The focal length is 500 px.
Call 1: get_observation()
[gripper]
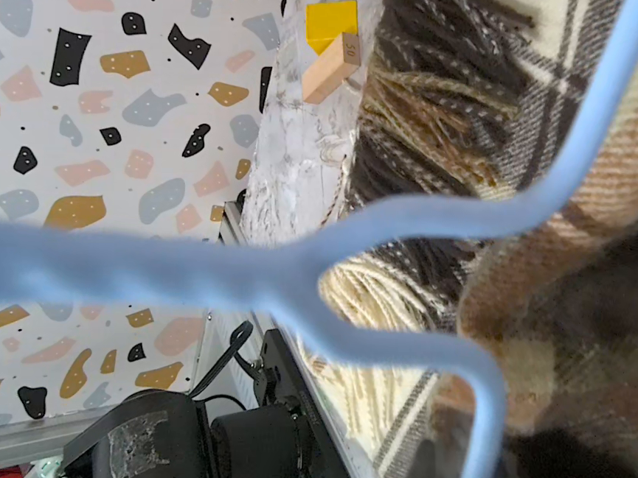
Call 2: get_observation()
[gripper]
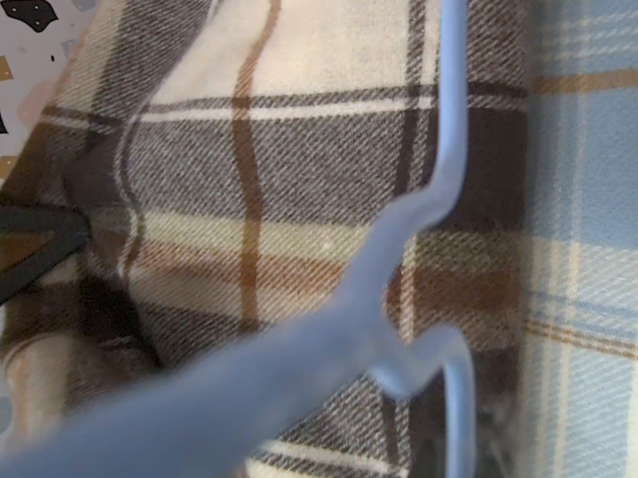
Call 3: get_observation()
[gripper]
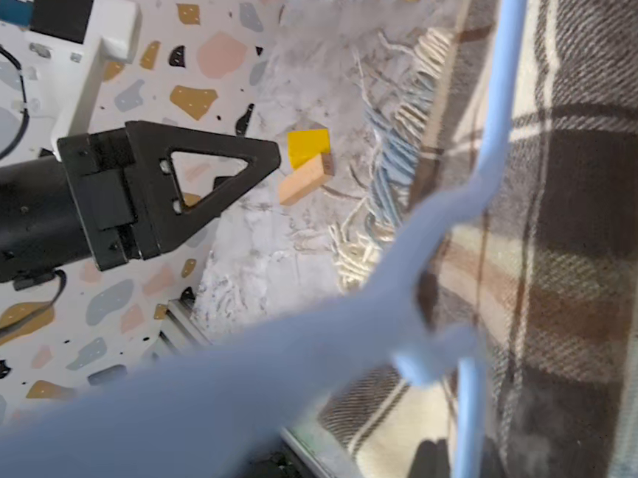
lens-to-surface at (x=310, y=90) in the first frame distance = 16.7in.
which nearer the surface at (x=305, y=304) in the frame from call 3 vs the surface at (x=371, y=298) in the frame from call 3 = The surface at (x=371, y=298) in the frame from call 3.
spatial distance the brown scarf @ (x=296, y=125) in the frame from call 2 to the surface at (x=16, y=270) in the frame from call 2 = 6.6in.
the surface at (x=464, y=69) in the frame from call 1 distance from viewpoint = 7.8in.
